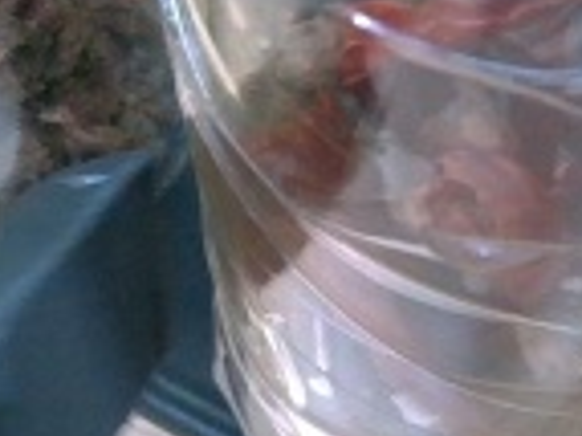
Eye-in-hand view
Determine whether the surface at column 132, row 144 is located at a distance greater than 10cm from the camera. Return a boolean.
true
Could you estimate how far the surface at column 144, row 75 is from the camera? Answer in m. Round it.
0.17
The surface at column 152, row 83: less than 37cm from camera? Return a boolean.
true
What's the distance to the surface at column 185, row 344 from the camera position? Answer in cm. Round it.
18
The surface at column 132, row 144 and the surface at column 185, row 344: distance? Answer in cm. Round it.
4
